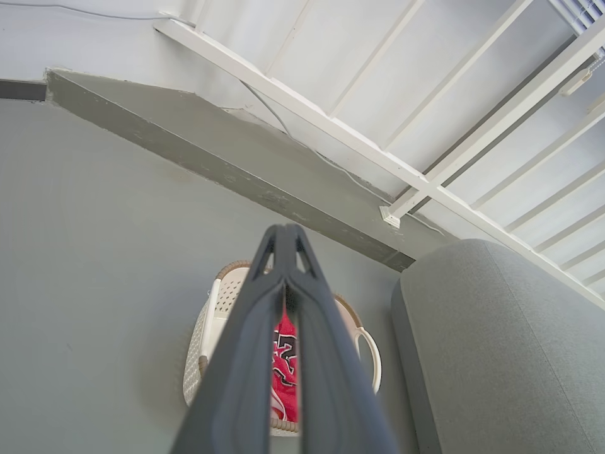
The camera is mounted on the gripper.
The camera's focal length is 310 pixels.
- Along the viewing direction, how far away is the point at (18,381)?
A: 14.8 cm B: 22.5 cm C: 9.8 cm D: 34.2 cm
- D
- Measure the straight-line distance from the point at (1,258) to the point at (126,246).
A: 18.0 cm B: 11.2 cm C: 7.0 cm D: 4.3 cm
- A
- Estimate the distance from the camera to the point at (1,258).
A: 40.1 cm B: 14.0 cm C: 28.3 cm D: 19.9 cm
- A
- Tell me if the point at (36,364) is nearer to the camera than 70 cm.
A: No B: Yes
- B
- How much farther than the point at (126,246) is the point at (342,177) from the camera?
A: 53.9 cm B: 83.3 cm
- A
